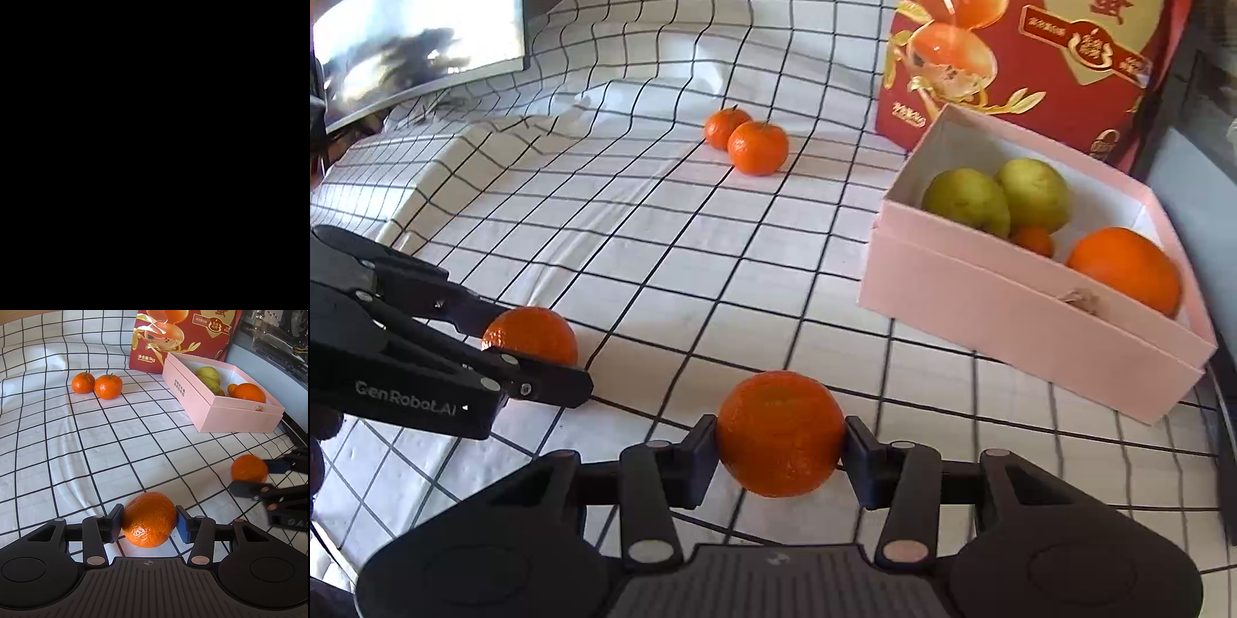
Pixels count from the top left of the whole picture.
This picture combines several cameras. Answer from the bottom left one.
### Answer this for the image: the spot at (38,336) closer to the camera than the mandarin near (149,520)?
No

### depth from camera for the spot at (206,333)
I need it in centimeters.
31.5 centimeters

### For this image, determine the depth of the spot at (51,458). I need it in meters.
0.192 meters

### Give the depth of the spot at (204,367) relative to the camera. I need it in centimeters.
32.7 centimeters

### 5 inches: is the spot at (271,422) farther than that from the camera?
Yes

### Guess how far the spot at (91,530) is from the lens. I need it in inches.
3.2 inches

